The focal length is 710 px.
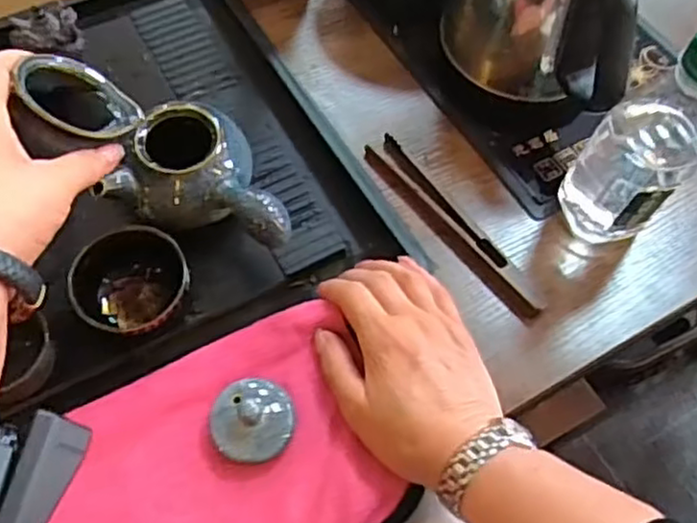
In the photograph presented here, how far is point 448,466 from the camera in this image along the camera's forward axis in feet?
1.29

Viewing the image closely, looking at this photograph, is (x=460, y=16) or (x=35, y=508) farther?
(x=460, y=16)

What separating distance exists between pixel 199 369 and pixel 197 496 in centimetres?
7.6

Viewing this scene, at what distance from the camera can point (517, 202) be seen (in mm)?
532

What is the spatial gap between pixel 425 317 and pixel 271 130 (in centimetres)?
22.2

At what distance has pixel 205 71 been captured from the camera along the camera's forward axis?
59.8cm

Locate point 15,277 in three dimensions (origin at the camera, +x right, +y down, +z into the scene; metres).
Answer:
(-0.147, 0.007, 0.311)

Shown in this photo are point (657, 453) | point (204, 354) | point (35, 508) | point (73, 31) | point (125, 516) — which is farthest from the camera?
point (657, 453)

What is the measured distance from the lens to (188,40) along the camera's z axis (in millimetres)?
611

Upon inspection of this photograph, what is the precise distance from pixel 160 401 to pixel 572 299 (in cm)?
28.4

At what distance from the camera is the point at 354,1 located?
63.7 cm

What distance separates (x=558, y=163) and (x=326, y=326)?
228 millimetres

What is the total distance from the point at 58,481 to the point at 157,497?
102mm

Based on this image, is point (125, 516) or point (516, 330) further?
point (516, 330)

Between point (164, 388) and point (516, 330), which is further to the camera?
point (516, 330)

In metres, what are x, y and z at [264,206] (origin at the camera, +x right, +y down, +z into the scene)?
(-0.053, -0.035, 0.446)

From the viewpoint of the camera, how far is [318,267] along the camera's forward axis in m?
0.52

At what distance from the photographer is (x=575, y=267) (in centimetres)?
51.0

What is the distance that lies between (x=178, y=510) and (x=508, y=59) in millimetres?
402

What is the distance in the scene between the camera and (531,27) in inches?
20.64

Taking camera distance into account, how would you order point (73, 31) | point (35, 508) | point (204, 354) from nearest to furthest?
point (35, 508) < point (204, 354) < point (73, 31)

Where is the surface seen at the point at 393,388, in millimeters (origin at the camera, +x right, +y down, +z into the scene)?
(25, 71, 404)

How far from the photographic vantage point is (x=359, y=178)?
0.53 metres
